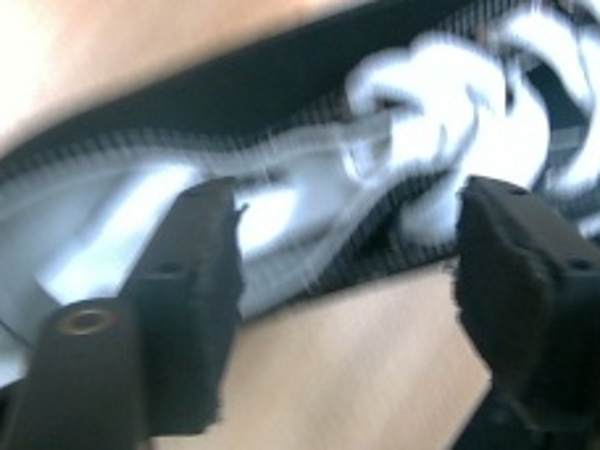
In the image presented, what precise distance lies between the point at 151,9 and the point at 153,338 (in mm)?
133

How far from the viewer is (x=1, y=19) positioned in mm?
174

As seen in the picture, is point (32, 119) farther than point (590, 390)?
Yes

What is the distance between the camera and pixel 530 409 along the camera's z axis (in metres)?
0.081

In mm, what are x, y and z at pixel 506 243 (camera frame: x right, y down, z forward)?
(33, 3, 89)

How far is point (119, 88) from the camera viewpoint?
178 mm

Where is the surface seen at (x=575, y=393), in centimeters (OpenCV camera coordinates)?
(3.9, 2.4, 8.0)

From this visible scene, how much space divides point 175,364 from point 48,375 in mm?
18

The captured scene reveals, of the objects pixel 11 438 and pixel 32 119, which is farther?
pixel 32 119

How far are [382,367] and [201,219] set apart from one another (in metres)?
0.111

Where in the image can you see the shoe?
(348, 172)

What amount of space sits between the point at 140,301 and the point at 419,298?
127mm

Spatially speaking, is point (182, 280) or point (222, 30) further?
point (222, 30)

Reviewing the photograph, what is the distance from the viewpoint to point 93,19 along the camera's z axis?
0.177m

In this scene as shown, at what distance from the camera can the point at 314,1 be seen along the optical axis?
18.6 cm

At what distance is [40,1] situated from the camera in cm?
17.5

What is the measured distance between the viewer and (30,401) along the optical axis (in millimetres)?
61

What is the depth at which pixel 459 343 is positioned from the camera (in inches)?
7.48
